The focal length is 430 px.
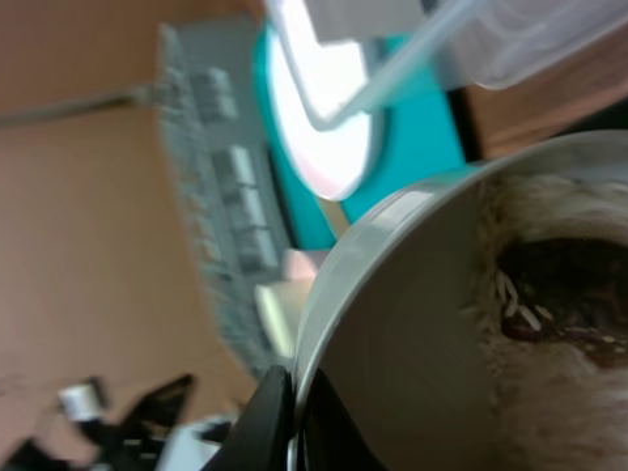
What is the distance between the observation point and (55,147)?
3.291 feet

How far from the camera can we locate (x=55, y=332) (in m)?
0.967

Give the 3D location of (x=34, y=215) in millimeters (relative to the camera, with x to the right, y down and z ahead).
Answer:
(-666, -48, 976)

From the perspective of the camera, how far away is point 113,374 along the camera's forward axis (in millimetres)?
1001

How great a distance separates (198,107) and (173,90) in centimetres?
26.5

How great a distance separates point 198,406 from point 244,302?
67.7cm

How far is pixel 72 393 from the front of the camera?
457mm

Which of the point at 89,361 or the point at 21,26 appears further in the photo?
the point at 89,361

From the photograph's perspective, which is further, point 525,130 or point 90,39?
point 90,39

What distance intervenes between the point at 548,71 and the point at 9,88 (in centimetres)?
89.1

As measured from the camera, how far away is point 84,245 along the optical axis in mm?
1006

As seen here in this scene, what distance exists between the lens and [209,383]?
106.9cm

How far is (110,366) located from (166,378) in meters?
0.137

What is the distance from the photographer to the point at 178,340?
1.055 meters

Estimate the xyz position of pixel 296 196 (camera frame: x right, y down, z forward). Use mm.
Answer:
(-22, -47, 516)

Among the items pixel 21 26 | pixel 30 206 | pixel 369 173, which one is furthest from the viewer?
pixel 30 206

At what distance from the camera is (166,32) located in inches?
19.55
